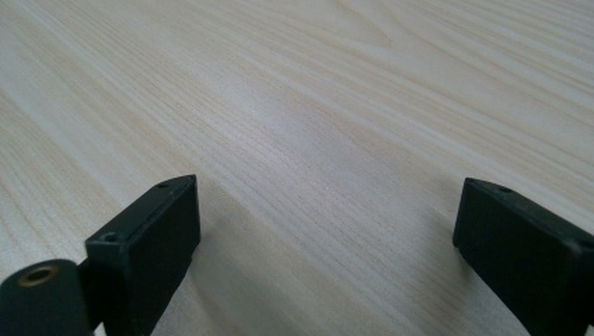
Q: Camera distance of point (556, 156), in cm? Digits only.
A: 11.6
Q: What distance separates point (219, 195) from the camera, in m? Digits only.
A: 0.110
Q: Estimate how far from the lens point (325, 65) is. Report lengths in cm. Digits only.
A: 13.9
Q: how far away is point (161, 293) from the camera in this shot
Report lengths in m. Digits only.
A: 0.064
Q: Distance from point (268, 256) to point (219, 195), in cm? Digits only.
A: 2.9
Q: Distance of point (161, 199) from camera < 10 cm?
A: yes
